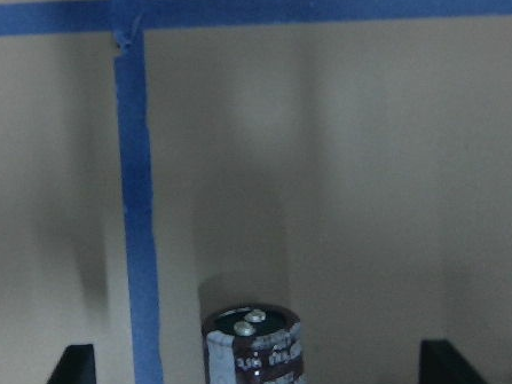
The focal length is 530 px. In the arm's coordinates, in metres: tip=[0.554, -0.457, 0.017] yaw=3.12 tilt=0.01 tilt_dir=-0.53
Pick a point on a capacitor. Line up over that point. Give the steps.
Capacitor: pixel (254, 374)
Going straight down, the gripper lands at: (252, 353)
Gap right in the image: about 0.000 m
Gap up in the image: about 0.000 m
Image right, in the arm's axes = (cos(yaw), sin(yaw)) = (cos(3.12), sin(3.12)) = (-1.000, 0.022)
Image up, in the arm's axes = (-sin(yaw), cos(yaw)) = (-0.022, -1.000)
Move = gap right * image right + gap up * image up = 0.000 * (-1.000, 0.022) + 0.000 * (-0.022, -1.000) = (0.000, 0.000) m
Target = tip + move = (0.554, -0.457) + (0.000, 0.000) = (0.554, -0.457) m
Distance to move = sqrt(0.000^2 + 0.000^2) = 0.000 m
Lined up to begin with (within 0.02 m)? 0.000 < 0.02, so yes
